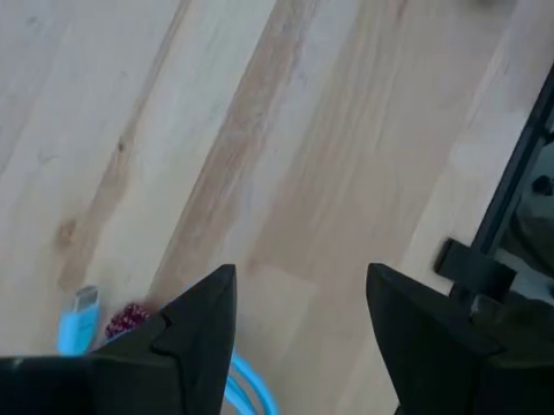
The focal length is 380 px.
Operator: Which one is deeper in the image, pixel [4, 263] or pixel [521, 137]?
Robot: Pixel [521, 137]
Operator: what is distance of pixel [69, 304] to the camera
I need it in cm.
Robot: Roughly 20.4 cm
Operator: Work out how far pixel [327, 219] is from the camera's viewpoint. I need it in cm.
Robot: Roughly 23.4 cm
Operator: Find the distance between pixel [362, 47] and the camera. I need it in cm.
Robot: Roughly 22.8 cm
